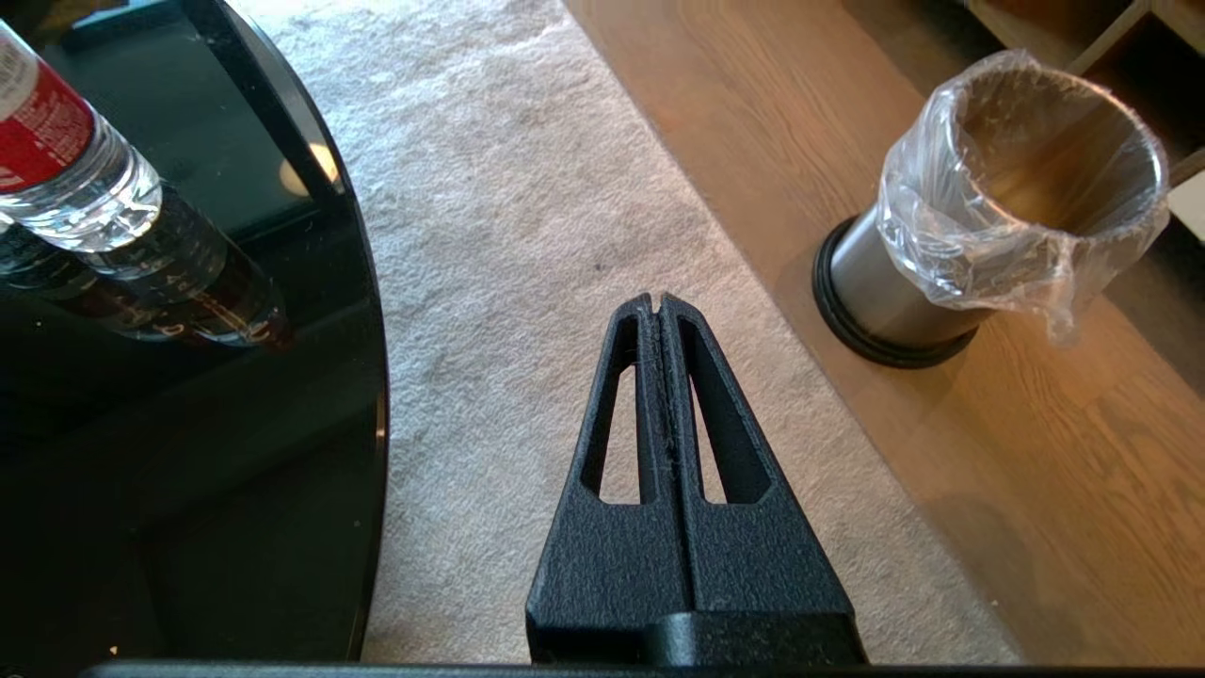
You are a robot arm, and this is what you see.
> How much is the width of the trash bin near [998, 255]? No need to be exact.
22 centimeters
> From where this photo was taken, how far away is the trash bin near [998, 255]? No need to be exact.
52 centimeters
